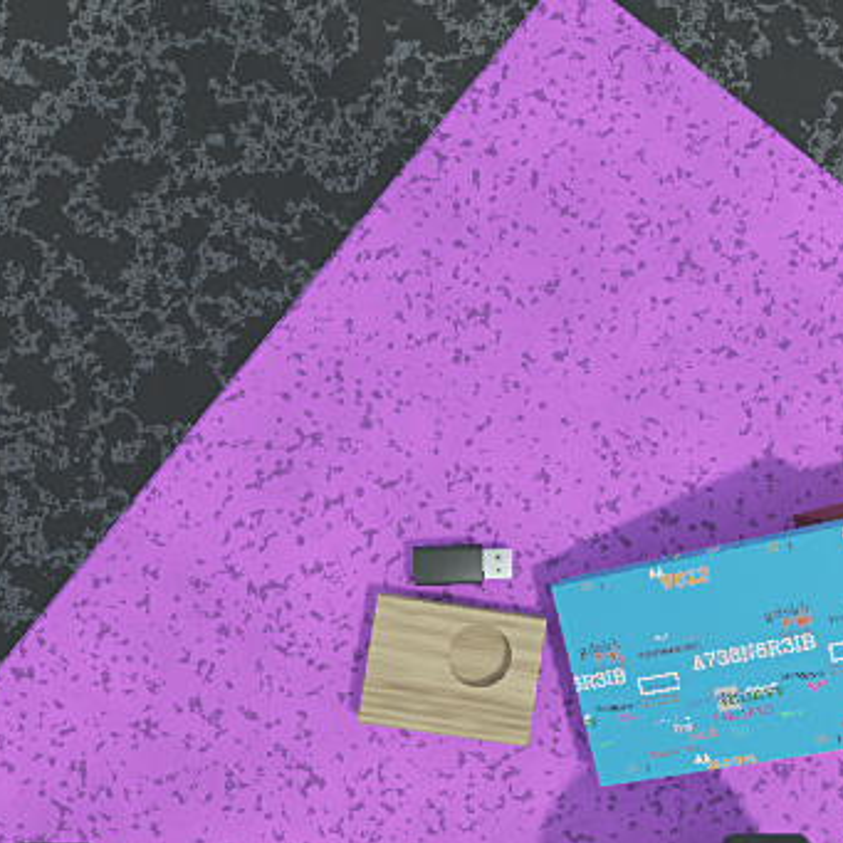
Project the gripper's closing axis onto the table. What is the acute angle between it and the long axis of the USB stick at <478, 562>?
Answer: 1°
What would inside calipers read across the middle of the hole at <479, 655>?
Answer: 26 mm
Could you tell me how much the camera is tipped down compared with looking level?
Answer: 86°
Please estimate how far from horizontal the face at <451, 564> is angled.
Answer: 0°
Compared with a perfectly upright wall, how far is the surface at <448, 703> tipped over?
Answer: 90°
